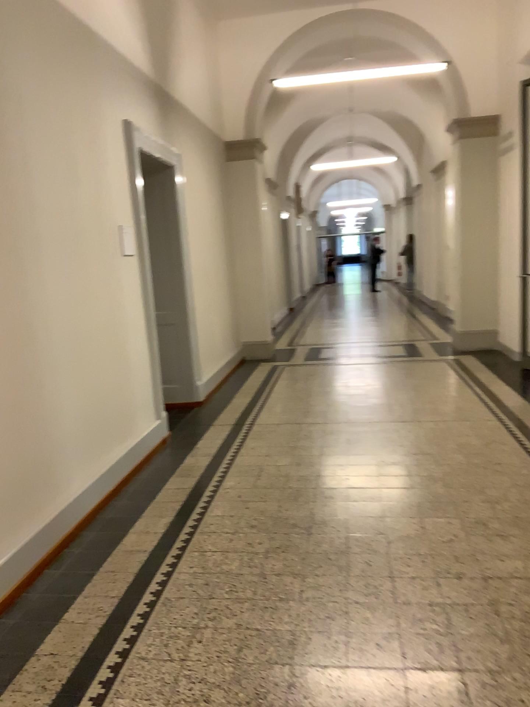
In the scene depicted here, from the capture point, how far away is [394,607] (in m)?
2.43

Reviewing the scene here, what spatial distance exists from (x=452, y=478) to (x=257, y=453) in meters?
1.42

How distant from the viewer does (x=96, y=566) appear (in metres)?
2.92

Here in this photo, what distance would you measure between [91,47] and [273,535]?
329cm

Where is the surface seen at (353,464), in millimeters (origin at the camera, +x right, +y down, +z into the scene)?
(599, 772, 4062)

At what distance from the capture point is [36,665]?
2209mm

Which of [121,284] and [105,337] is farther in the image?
[121,284]

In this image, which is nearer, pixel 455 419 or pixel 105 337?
pixel 105 337

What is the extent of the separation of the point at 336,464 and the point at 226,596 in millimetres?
1670

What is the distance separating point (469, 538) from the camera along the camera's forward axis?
2.96m

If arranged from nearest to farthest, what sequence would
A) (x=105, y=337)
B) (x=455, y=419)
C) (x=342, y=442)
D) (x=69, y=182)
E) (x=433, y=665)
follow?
(x=433, y=665) < (x=69, y=182) < (x=105, y=337) < (x=342, y=442) < (x=455, y=419)

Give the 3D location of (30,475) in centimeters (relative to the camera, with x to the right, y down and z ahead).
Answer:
(-116, 61, 292)

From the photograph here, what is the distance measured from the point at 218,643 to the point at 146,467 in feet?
7.11

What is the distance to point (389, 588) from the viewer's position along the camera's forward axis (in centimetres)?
257

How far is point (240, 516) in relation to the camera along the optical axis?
336 centimetres

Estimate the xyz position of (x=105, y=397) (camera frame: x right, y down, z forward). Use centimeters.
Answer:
(-105, 30, 384)

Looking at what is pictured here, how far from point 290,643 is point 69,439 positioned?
173 centimetres

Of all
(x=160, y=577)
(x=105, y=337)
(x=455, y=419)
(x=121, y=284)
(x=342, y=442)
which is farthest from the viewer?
(x=455, y=419)

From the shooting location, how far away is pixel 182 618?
2.44 m

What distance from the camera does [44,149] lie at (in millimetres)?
3188

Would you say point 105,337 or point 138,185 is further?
point 138,185

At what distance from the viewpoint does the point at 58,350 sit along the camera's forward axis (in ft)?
10.7

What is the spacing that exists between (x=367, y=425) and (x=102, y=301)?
7.76ft
